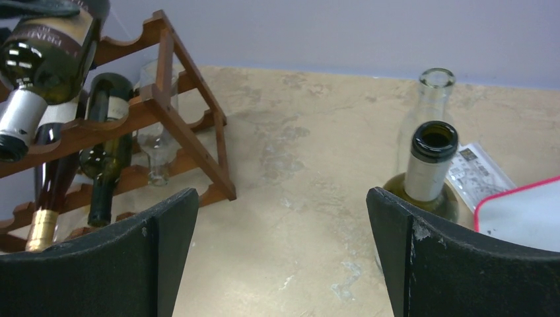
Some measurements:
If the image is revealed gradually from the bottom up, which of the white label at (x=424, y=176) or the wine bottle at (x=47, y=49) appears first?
The white label
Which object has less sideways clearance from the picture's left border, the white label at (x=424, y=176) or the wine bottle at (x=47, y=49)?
The wine bottle
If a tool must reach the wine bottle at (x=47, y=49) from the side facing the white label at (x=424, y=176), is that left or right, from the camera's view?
Right
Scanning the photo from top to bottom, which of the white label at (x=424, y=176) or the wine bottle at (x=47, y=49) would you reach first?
The wine bottle
